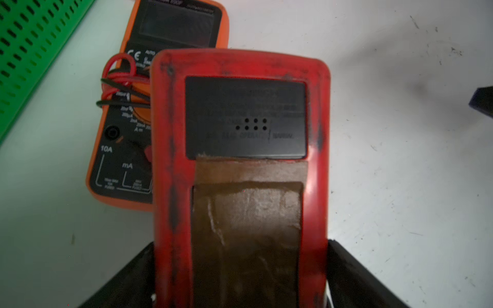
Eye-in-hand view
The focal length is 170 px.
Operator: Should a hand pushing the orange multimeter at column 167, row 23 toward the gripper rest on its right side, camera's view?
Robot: no
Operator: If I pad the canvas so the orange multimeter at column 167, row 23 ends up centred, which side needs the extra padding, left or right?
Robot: left
